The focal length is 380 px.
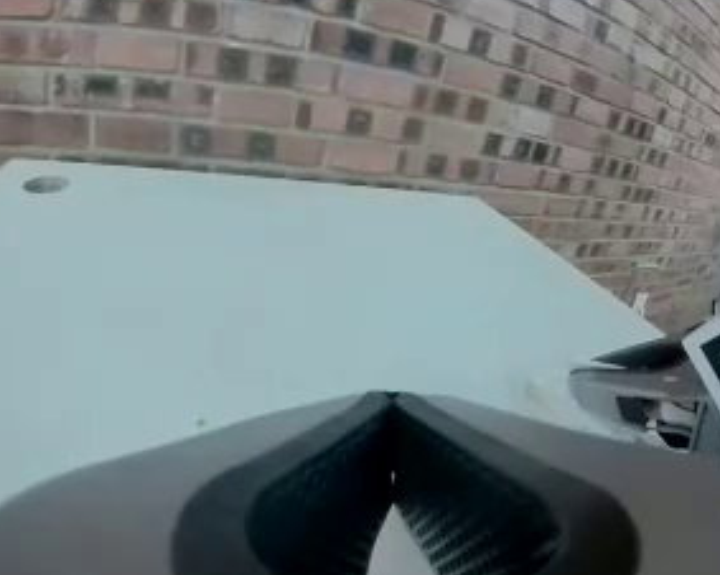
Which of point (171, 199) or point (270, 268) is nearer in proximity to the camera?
point (270, 268)

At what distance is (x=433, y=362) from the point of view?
30.7 centimetres

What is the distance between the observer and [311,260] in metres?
0.402

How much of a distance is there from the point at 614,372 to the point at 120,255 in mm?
420

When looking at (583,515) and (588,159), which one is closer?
(583,515)

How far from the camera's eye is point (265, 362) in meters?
0.273

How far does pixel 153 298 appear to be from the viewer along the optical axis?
29.8 cm

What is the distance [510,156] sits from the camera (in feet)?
2.361

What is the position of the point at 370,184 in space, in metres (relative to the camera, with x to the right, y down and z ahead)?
(0.017, -0.181, 0.660)

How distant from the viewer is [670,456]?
0.068m

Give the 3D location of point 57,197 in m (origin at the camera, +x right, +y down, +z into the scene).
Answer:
(-0.363, -0.091, 0.387)

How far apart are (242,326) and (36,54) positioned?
19.49 inches

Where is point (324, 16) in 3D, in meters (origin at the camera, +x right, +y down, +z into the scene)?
(-0.058, -0.392, 0.470)

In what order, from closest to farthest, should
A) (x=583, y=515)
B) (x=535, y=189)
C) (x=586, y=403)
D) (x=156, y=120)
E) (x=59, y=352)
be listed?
(x=583, y=515) < (x=59, y=352) < (x=586, y=403) < (x=156, y=120) < (x=535, y=189)

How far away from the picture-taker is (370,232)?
491 mm

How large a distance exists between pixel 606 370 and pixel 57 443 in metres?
0.347

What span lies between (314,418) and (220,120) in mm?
538

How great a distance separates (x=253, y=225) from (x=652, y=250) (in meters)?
1.356

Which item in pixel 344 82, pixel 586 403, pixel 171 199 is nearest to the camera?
pixel 586 403

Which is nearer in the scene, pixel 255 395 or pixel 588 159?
pixel 255 395

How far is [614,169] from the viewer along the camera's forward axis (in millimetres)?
851

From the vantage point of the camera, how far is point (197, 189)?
1.607 feet

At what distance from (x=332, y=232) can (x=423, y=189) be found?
305mm
